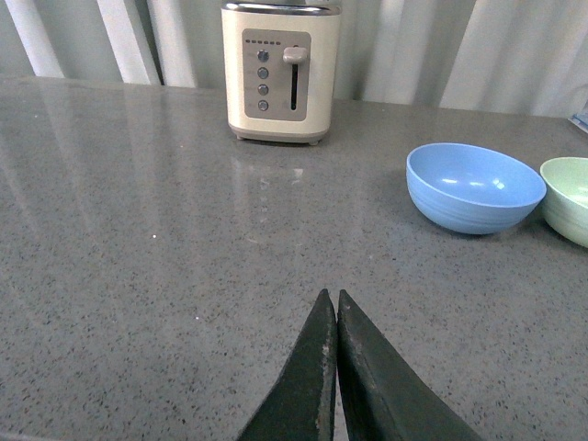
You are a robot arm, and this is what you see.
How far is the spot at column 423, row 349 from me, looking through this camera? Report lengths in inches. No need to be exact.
10

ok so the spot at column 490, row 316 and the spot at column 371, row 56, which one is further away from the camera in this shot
spot at column 371, row 56

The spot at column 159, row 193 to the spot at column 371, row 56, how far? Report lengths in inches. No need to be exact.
20

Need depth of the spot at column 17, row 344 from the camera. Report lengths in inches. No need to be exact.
10

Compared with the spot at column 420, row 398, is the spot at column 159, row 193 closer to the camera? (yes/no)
no

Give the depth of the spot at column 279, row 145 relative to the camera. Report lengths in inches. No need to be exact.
21

